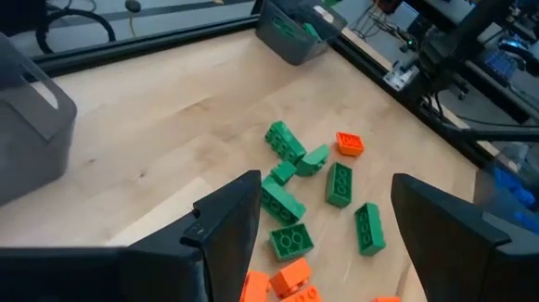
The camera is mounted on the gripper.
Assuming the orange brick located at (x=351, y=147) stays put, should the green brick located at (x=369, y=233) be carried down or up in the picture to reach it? up
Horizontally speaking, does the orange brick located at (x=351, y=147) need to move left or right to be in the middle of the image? left
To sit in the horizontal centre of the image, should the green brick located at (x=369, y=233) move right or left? left
